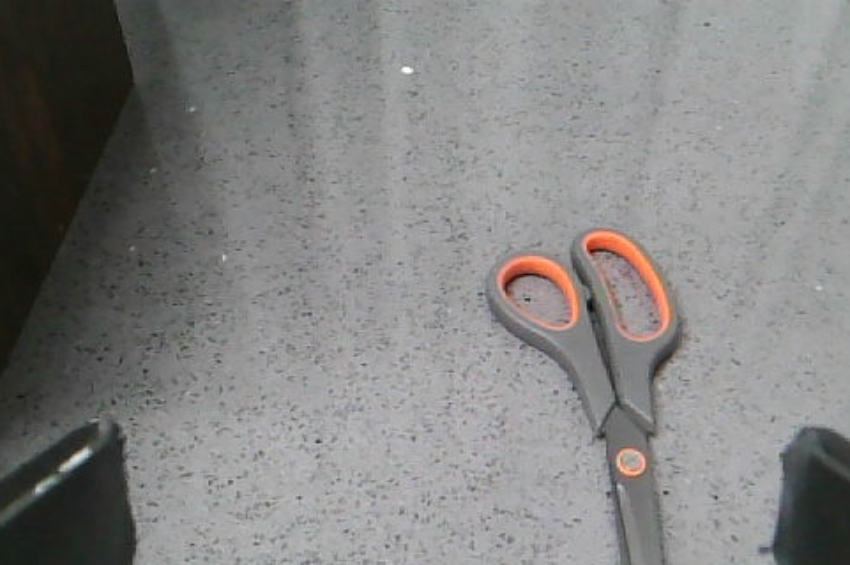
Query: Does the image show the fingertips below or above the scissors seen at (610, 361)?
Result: Below
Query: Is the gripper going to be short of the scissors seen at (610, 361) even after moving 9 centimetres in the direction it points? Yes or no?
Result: Yes
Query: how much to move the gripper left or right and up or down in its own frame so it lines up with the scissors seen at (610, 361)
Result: 2.3 inches to the right and 3.6 inches down
